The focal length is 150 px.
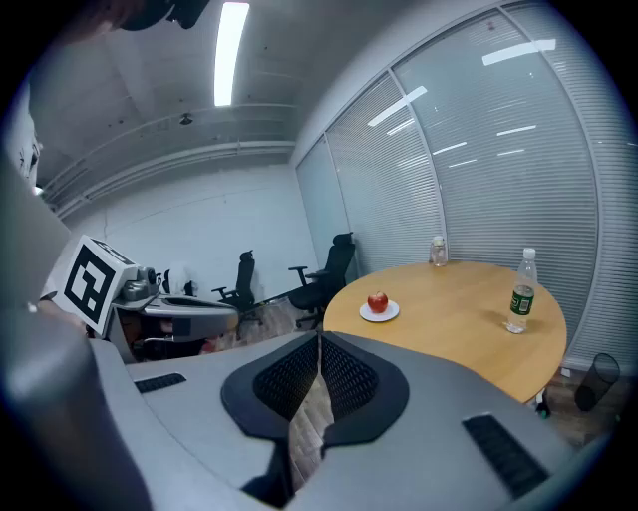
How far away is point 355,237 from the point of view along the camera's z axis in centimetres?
178.2

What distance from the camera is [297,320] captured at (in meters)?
1.747

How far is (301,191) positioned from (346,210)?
1.238m

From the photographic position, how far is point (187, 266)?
2052mm

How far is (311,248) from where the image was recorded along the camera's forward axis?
2.824 metres

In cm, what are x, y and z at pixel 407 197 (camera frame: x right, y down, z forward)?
(71.6, -49.2, 110.3)

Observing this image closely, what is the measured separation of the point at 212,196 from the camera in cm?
217.8

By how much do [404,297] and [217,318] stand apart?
0.656 m

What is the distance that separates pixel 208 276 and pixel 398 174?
2.973 m

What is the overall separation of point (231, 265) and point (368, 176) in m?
2.436

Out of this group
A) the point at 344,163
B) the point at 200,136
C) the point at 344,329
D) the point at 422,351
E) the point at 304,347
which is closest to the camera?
the point at 304,347

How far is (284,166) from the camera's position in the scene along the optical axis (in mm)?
2600

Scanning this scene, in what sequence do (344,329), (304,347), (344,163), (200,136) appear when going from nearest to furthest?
(304,347), (344,329), (344,163), (200,136)

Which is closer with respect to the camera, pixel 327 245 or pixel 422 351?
pixel 422 351

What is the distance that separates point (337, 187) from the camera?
179.3 centimetres

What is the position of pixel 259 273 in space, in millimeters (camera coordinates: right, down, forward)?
(-1083, 310, 2553)

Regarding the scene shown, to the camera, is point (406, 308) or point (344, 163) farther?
point (344, 163)

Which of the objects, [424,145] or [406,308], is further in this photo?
[424,145]

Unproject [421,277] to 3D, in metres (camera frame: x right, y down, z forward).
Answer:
(0.540, 0.116, 0.721)

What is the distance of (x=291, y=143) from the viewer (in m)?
2.268

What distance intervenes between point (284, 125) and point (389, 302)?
3.436 meters

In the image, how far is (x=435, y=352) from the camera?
0.289m

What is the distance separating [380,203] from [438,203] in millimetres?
545
